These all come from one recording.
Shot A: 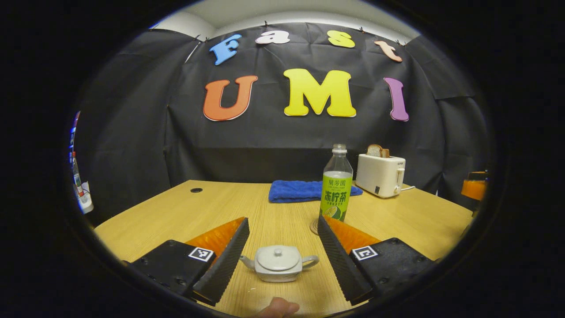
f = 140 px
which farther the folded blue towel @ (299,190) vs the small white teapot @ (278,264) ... folded blue towel
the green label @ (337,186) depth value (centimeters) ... 23.1
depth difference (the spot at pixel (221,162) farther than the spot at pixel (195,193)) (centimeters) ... 17.8
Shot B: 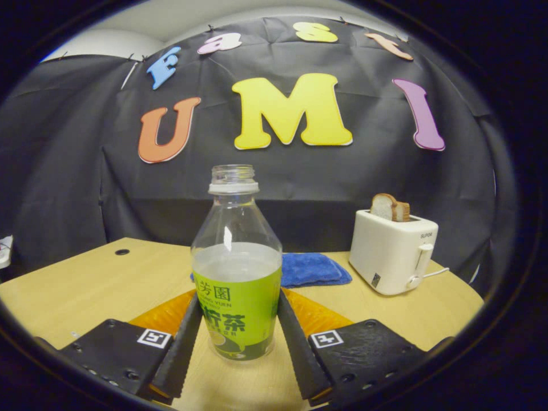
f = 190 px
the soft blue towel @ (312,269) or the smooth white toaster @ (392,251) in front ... smooth white toaster
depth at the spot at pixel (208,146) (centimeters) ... 59.3
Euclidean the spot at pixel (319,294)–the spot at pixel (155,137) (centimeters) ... 88.9
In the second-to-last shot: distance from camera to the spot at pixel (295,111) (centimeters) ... 59.4
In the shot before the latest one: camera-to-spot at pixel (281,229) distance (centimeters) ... 28.8
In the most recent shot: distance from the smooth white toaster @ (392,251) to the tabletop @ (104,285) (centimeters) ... 64.1
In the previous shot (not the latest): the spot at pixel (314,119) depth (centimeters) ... 58.7
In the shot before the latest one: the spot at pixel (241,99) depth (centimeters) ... 61.8
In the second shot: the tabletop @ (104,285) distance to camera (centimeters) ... 25.5
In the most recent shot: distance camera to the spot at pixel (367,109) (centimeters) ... 44.9
